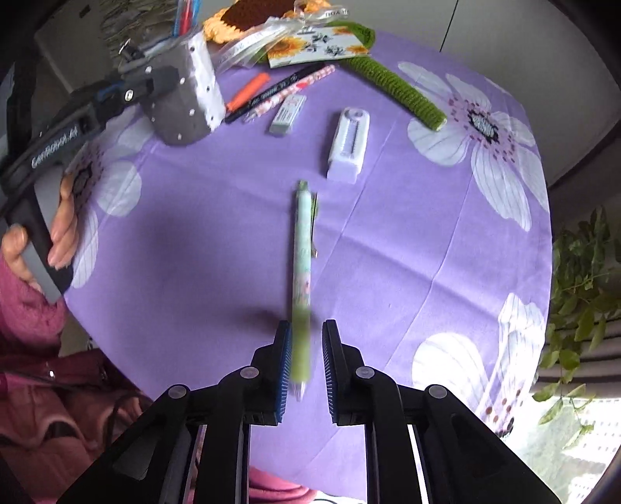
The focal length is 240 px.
the orange marker at (248, 90) rearward offset from the pale green pen at (304, 247): 4 cm
the point at (207, 148) camera distance: 17 cm
the eraser at (287, 116) camera range: 17 cm
the point at (370, 365)-to-point at (156, 153) depth gap: 4 cm
the point at (367, 317) camera range: 14 cm
